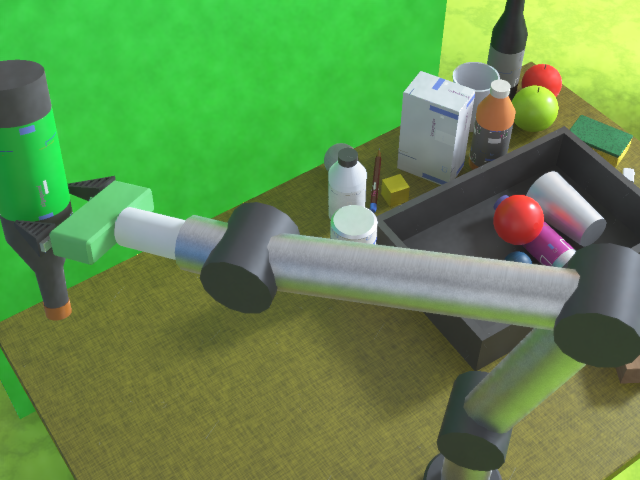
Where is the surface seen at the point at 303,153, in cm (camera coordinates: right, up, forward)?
(-3.4, 18.1, 192.5)

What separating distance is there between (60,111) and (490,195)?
2.324ft

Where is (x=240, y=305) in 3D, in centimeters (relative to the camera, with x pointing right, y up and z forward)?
(-7.8, -6.4, 90.1)

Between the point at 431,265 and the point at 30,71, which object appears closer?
the point at 431,265

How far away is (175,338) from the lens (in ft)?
4.321

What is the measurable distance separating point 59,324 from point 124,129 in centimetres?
40.9

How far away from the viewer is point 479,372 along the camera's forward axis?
1.019 m

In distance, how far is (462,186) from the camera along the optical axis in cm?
142.3

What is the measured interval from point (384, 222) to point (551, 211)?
261 millimetres

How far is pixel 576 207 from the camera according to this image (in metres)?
1.381

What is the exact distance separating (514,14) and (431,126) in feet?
0.836

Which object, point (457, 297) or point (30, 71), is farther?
point (30, 71)

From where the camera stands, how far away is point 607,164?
143.9 cm

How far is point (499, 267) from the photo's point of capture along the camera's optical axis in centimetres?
82.3

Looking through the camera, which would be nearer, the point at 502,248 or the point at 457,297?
the point at 457,297

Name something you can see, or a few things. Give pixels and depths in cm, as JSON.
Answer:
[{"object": "cup", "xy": [567, 209], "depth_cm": 138.5}]

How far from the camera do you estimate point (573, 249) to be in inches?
53.58

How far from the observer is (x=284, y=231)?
0.897 meters
